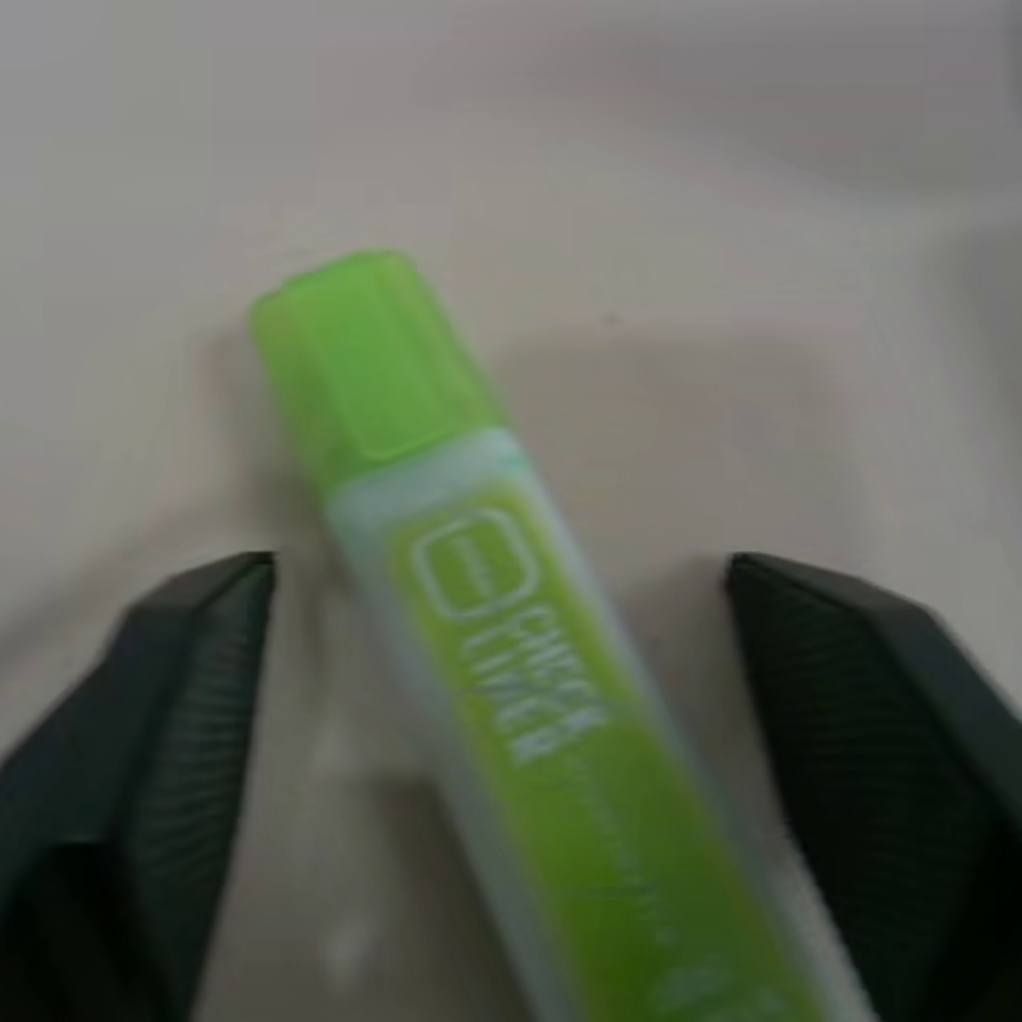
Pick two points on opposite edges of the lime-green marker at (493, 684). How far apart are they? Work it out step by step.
True size ≈ 2.1 cm
Edge pixels: (424, 721), (616, 620)
Apparent size = sqrt((616 - 424)^2 + (721 - 620)^2) = 217 px
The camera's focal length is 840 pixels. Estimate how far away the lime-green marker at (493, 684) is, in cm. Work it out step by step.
Depth = focal length * true size / apparent size = 840 * 2.1 / 217 = 8.1 cm
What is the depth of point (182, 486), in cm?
10.7
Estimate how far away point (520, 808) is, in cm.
7.6
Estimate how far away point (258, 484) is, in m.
0.11
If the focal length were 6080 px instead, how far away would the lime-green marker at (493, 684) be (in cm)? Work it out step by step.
Depth = focal length * true size / apparent size = 6080 * 2.1 / 217 = 58.8 cm
